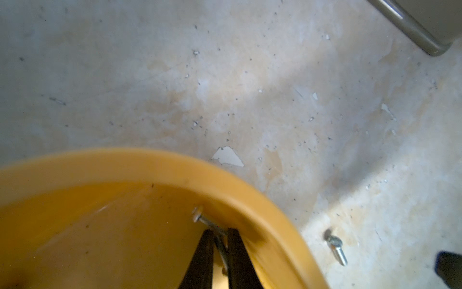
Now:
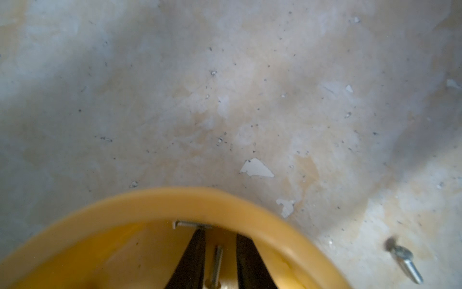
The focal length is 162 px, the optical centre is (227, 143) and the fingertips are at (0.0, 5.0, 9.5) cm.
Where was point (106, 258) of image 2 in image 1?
[42, 243]
